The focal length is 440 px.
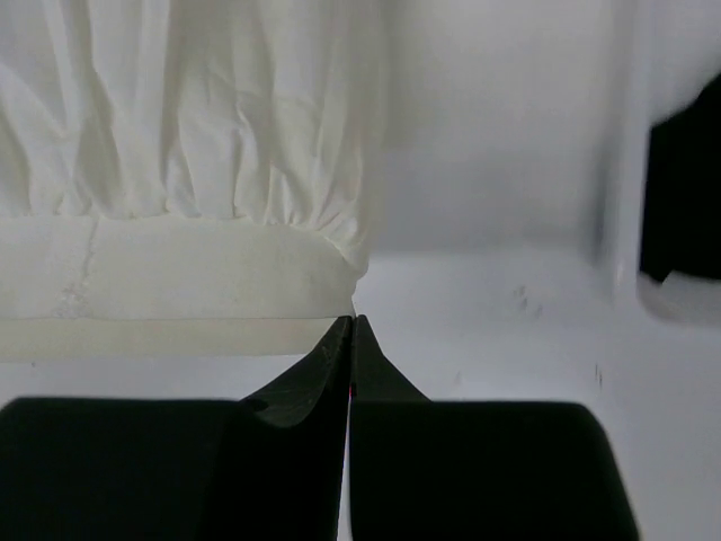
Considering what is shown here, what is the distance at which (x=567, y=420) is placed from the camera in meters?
0.034

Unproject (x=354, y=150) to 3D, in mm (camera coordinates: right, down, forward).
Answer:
(-10, -73, 277)

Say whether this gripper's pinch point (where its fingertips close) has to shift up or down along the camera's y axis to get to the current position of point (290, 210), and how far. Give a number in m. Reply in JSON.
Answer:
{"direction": "up", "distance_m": 0.056}

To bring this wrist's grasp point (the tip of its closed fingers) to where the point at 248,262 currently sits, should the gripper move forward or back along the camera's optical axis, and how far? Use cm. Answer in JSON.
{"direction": "forward", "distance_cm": 13.0}

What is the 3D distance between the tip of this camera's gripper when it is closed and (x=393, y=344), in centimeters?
22.8

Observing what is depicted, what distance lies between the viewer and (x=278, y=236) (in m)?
0.285

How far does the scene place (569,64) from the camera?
357mm

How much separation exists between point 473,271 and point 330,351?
0.901 ft

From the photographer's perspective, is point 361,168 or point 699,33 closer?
point 361,168

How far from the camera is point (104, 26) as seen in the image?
0.269 m

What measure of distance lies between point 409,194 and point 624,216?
0.581 ft

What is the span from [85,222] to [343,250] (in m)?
0.181

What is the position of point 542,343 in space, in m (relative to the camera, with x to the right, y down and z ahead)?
(0.144, 0.064, 0.370)

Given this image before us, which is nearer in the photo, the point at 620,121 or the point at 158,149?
the point at 158,149

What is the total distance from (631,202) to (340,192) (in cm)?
24.2

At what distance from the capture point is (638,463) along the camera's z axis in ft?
1.237

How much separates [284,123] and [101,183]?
0.132 metres

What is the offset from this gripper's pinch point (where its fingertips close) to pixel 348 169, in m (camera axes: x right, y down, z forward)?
(-0.008, -0.081, 0.130)

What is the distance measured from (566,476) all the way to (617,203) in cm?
38.8

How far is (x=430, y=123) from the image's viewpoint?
0.360m

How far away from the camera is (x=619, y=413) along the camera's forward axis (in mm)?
374

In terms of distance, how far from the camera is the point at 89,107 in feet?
0.925

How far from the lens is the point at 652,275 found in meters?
0.352

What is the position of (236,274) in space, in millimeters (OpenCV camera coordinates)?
(-84, 4, 276)

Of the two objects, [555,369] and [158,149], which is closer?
[158,149]
